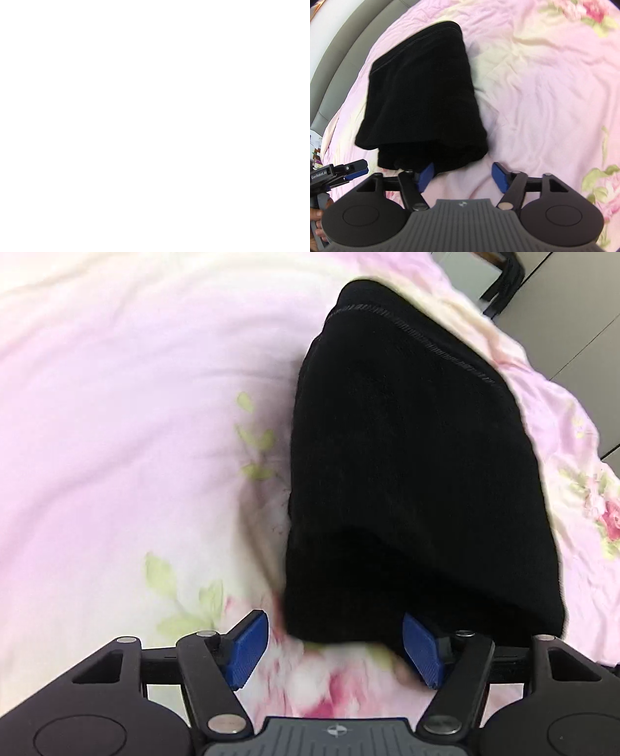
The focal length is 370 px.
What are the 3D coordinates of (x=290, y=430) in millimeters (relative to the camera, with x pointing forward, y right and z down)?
(268, -15, -55)

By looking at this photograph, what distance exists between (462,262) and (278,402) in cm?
125.9

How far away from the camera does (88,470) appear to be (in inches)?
7.68

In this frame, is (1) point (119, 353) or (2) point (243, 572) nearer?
(2) point (243, 572)

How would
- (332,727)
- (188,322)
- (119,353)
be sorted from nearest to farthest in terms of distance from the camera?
(332,727)
(119,353)
(188,322)

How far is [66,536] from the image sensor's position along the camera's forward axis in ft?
0.555

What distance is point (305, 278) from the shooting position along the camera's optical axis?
1.403 feet

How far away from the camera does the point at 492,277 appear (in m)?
1.176

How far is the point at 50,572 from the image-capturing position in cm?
15.5

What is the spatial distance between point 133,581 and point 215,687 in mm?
126

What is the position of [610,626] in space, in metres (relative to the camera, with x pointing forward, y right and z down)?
(0.330, 0.388, 0.152)

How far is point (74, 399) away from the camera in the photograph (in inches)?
8.52

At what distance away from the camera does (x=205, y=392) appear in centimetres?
25.8

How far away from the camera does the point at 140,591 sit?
0.172m

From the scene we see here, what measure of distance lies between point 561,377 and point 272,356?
154.1 cm

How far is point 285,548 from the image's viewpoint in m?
0.211

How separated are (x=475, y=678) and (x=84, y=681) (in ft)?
0.312

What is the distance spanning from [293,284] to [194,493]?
336 millimetres

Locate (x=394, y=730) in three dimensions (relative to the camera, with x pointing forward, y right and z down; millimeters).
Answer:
(55, 15, 40)

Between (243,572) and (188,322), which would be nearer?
(243,572)

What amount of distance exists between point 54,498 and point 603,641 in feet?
1.787

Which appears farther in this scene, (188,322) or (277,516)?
(188,322)

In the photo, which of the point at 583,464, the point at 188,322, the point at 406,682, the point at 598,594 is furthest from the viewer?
the point at 583,464
